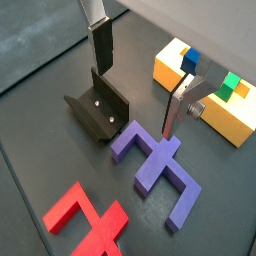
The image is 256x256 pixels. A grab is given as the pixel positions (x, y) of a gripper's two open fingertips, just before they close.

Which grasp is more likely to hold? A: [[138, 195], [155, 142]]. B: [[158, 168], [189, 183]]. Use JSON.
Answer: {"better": "A", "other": "too_narrow"}

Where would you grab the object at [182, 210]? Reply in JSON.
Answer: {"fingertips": [[164, 190], [182, 162]]}

